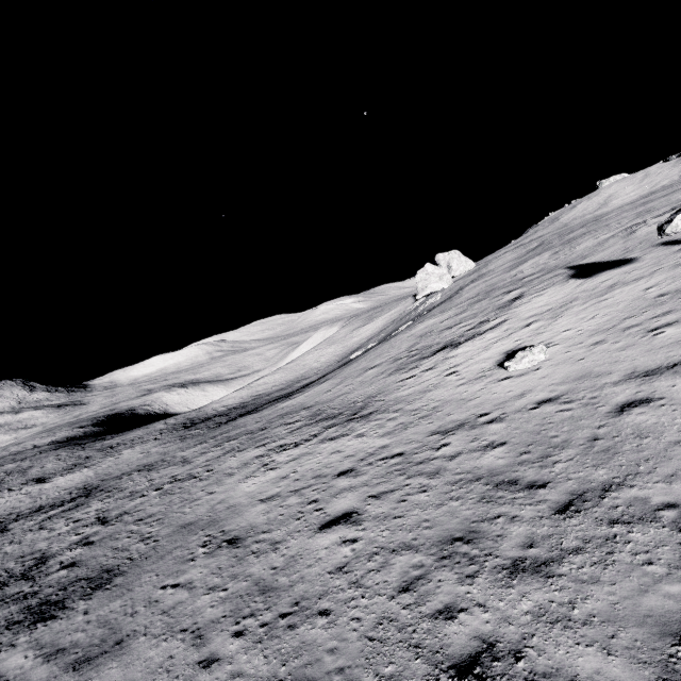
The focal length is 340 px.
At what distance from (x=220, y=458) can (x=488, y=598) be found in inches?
869

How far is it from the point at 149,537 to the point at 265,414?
1919 centimetres

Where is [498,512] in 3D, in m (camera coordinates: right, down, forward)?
(4.05, 4.41, 8.73)

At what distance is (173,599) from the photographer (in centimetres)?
1089

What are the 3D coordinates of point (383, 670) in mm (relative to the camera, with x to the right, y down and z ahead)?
(797, 6114, 6301)

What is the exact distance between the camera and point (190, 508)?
17.8m

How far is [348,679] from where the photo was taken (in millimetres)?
6402

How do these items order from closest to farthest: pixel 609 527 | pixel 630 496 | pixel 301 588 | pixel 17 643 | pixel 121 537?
pixel 609 527
pixel 630 496
pixel 301 588
pixel 17 643
pixel 121 537

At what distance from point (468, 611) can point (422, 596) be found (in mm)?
1055

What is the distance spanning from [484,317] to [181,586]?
2441cm

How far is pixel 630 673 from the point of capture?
4.87 meters

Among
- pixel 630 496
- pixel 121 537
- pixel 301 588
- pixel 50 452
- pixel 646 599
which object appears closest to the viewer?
pixel 646 599

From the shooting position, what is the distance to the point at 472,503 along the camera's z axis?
941 centimetres

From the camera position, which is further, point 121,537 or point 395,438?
point 121,537

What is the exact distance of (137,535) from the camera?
55.8 ft

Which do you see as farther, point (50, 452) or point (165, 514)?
point (50, 452)

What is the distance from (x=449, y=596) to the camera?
7137mm

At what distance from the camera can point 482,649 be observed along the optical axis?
19.5ft

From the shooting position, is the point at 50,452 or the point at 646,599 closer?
the point at 646,599

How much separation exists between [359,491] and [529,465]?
229 inches

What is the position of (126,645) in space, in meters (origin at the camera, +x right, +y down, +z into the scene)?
(-6.11, 8.69, 9.71)

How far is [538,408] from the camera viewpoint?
40.7 feet

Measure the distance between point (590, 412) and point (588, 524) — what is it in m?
4.68
